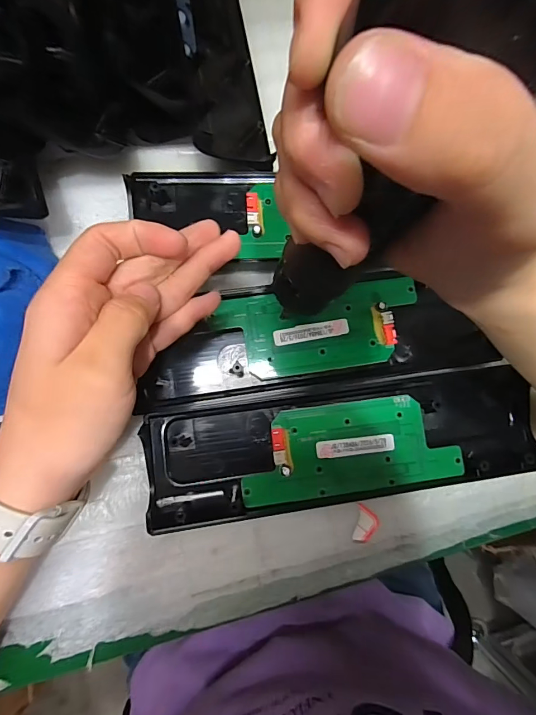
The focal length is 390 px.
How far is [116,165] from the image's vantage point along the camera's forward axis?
273 millimetres

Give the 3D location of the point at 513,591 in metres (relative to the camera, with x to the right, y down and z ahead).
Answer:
(0.574, 0.547, 0.894)

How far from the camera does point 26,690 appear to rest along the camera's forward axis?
2.422ft

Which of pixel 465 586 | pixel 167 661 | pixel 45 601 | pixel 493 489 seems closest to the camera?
pixel 45 601

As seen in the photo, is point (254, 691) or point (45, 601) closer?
point (45, 601)

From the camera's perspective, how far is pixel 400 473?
24.1cm

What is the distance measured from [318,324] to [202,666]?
11.47 inches

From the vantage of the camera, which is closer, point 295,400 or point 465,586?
point 295,400

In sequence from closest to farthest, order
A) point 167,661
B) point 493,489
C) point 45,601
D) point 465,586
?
point 45,601, point 493,489, point 167,661, point 465,586

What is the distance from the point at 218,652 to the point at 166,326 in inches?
11.39

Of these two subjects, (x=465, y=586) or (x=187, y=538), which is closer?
(x=187, y=538)

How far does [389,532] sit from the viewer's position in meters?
0.252

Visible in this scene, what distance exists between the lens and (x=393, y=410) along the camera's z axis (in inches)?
9.69

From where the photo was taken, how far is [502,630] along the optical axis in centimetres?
93.1

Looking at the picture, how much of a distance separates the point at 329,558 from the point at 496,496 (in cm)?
11.9

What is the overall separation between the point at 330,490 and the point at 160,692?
0.908 ft

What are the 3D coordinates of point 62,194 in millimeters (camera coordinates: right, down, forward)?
(-135, -108, 267)

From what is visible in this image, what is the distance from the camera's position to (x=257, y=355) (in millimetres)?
252

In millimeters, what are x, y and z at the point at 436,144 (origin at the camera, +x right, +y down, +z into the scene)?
(28, -36, 64)

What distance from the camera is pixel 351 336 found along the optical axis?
0.835 feet

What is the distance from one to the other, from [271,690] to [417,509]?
147mm

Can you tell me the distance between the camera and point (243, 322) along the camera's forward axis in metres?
0.253

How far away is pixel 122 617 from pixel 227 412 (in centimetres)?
13.3
